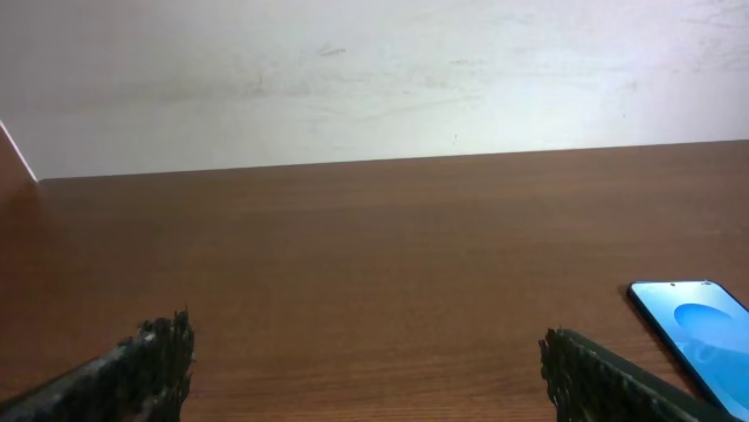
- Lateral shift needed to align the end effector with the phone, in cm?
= right: 26.0
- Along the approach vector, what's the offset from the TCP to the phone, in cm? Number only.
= 16.4
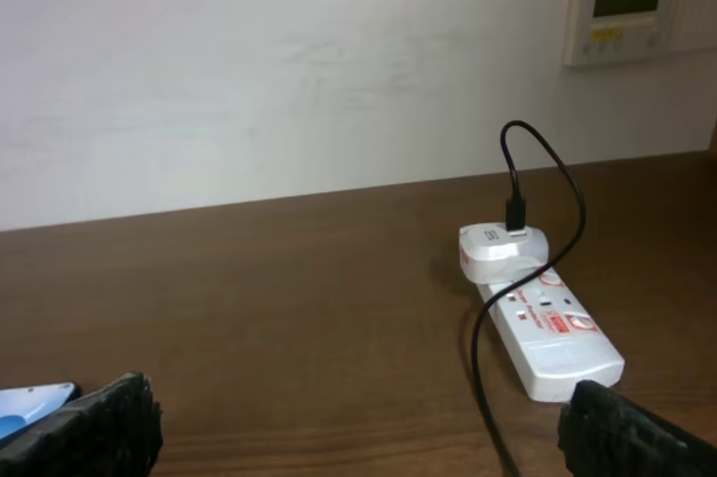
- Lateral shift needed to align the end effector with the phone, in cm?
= left: 25.9
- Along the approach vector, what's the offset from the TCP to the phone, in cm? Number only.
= 15.8
